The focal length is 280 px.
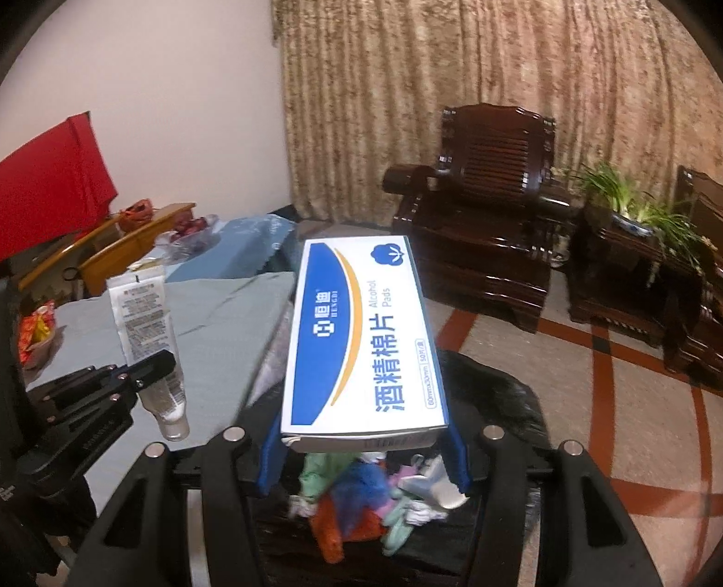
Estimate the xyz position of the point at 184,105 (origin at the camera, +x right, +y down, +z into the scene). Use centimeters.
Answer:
(-130.6, -141.4, 144.2)

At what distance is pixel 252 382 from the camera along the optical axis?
355 mm

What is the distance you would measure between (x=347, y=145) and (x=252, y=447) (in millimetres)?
2405

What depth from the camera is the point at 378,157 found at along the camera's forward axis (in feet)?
6.720

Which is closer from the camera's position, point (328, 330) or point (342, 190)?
point (328, 330)

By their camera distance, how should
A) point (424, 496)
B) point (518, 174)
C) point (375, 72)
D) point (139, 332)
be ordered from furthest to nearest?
point (375, 72), point (518, 174), point (424, 496), point (139, 332)

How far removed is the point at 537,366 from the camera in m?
0.935

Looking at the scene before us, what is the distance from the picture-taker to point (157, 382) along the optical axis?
0.157 meters

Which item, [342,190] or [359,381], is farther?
[342,190]

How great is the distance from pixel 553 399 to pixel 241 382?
994mm

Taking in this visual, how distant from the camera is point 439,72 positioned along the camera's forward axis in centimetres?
140.8

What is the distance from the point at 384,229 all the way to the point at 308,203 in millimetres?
842

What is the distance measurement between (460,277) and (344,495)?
1090 mm

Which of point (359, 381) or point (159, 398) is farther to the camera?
point (159, 398)

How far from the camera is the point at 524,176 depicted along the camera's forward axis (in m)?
1.322

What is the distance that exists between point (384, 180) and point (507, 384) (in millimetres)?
1140

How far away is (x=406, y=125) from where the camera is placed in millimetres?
1805

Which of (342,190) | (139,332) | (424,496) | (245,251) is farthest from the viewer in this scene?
(342,190)

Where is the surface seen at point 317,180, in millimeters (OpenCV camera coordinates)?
(-400, -1036, 2433)

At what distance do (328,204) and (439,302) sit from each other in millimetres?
1572

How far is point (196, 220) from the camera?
0.885 meters

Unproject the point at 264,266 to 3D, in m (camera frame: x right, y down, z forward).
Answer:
(-0.367, -0.105, 1.032)

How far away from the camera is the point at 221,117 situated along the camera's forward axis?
1.757 m
